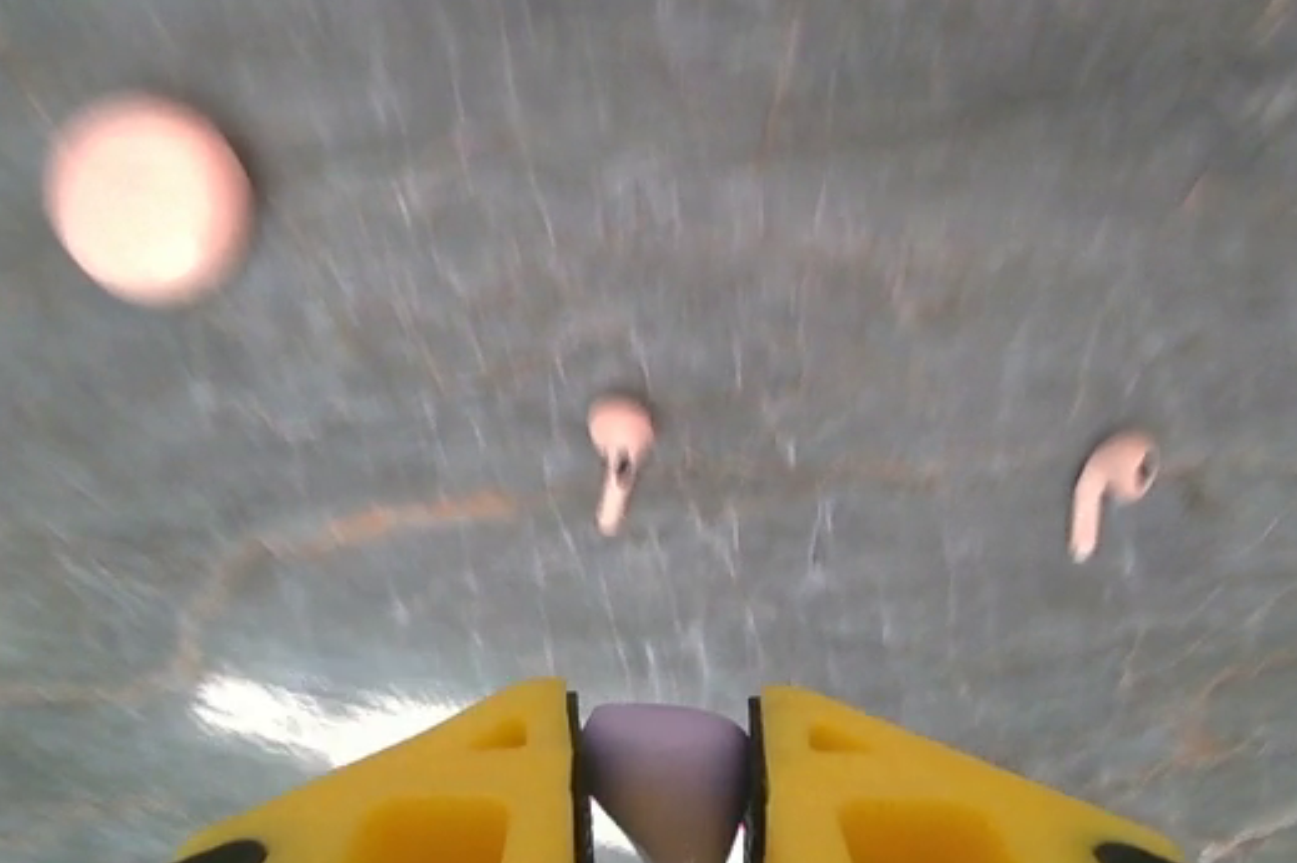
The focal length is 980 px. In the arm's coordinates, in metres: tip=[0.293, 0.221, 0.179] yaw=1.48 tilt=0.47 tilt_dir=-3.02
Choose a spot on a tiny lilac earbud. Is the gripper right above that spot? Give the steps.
Tiny lilac earbud: pixel (662, 789)
Where the gripper would land: (679, 735)
Error right in the picture ≈ 0.000 m
Error up in the picture ≈ -0.001 m
Picture right, in the arm's axes = (cos(yaw), sin(yaw)) = (cos(1.48), sin(1.48)) = (0.091, 0.996)
Picture up, in the arm's axes = (-sin(yaw), cos(yaw)) = (-0.996, 0.091)
Move = error right × picture right + error up × picture up = 0.000 × (0.091, 0.996) + (-0.001) × (-0.996, 0.091) = (0.001, 0.000) m
Target = tip + move = (0.293, 0.221) + (0.001, 0.000) = (0.294, 0.221) m
Length of the move = √(0.001² + 0.000²) = 0.001 m
Lined up (within 0.02 m)? 0.001 < 0.02, so yes
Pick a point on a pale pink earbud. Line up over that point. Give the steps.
Pale pink earbud: pixel (617, 447)
Where the gripper would land: (679, 735)
Error right in the picture ≈ -0.032 m
Error up in the picture ≈ 0.017 m
Picture right, in the arm's axes = (cos(yaw), sin(yaw)) = (cos(1.48), sin(1.48)) = (0.091, 0.996)
Picture up, in the arm's axes = (-sin(yaw), cos(yaw)) = (-0.996, 0.091)
Move = error right × picture right + error up × picture up = -0.032 × (0.091, 0.996) + 0.017 × (-0.996, 0.091) = (-0.020, -0.030) m
Target = tip + move = (0.293, 0.221) + (-0.020, -0.030) = (0.273, 0.191) m
Length of the move = √((-0.020)² + (-0.030)²) = 0.036 m
Lined up to begin with (within 0.02 m)? 0.036 ≥ 0.02, so no
